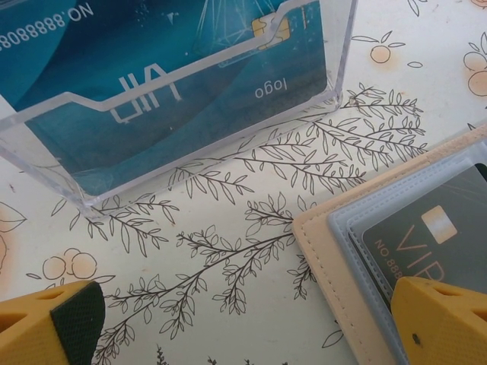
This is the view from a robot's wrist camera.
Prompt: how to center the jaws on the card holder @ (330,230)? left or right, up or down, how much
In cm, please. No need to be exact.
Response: right by 3 cm, then up by 1 cm

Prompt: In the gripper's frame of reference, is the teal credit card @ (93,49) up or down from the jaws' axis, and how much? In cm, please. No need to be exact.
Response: up by 7 cm

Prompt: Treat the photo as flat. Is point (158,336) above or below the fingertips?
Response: below

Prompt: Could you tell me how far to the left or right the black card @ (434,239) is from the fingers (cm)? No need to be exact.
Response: right by 6 cm

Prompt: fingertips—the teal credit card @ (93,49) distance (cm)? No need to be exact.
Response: around 8 cm

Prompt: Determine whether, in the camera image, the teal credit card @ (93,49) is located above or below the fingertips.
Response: above

